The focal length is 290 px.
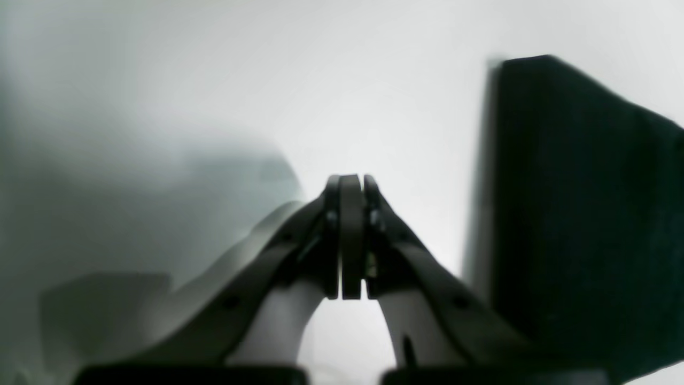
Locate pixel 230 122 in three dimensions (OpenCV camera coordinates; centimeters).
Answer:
(-6.0, -3.7, 14.7)

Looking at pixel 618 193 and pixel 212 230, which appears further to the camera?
pixel 618 193

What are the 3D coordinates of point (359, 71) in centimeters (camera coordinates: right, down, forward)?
(0.7, -7.1, 16.5)

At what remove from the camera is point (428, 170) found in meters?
0.175

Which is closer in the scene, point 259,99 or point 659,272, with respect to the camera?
point 259,99

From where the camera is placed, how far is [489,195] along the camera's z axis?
7.23 inches

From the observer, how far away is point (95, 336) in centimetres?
13.3

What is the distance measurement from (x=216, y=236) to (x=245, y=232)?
1.4cm

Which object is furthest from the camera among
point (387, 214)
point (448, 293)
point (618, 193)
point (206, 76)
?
point (618, 193)

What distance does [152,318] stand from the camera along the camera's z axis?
5.45 inches

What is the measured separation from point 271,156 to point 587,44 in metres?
0.233

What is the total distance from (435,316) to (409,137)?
129mm

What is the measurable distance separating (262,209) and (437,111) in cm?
11.8

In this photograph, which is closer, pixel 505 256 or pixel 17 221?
pixel 17 221

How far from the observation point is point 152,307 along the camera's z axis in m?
0.138

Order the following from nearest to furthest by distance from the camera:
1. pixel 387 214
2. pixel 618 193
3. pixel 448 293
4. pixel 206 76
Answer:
1. pixel 448 293
2. pixel 387 214
3. pixel 206 76
4. pixel 618 193

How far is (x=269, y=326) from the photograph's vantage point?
0.215 feet

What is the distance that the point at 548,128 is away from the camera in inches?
7.43

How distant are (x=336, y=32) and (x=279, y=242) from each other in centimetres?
13.1

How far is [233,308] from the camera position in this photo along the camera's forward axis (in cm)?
6.2

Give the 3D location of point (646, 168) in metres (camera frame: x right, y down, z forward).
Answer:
(0.217, -0.020, 0.208)

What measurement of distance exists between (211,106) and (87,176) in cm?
6.4

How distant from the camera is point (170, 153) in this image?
0.141m
